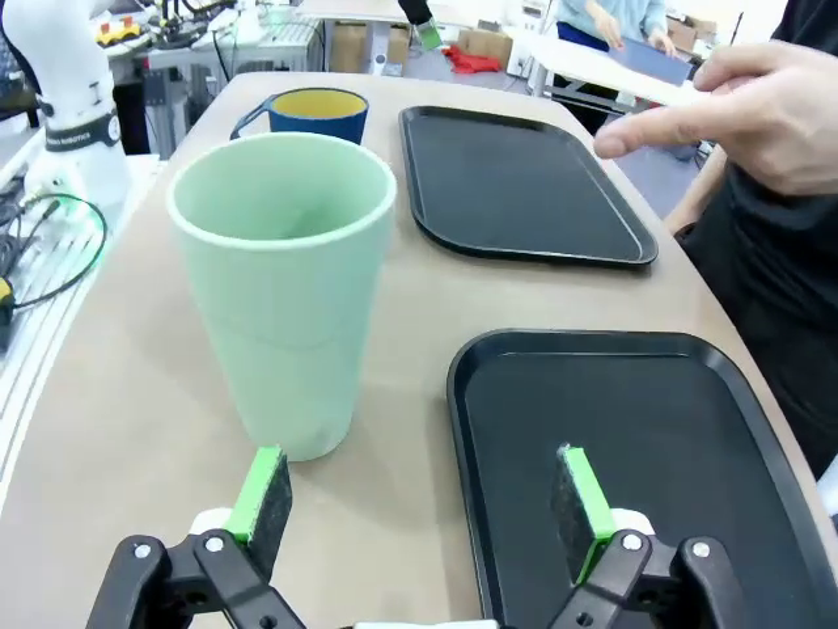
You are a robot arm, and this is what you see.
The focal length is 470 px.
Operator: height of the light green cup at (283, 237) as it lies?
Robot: Around 16.1 centimetres.
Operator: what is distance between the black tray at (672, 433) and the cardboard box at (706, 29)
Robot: Around 455.1 centimetres.
